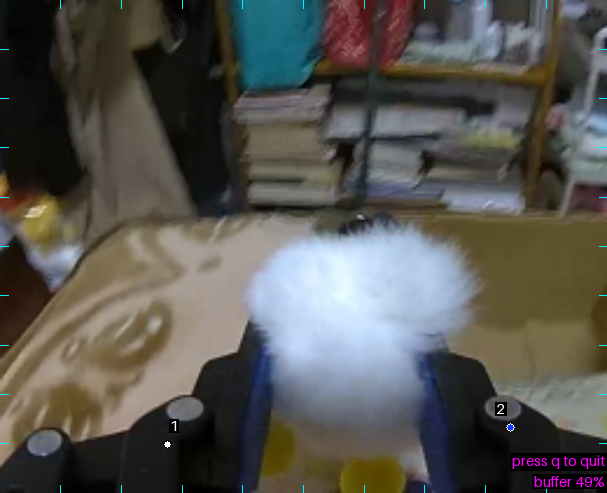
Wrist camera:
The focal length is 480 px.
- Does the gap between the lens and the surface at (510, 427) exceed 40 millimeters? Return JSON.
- {"result": true}
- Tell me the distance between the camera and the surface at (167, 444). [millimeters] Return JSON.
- {"result_mm": 70}
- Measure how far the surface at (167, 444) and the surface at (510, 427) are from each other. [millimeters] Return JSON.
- {"result_mm": 55}
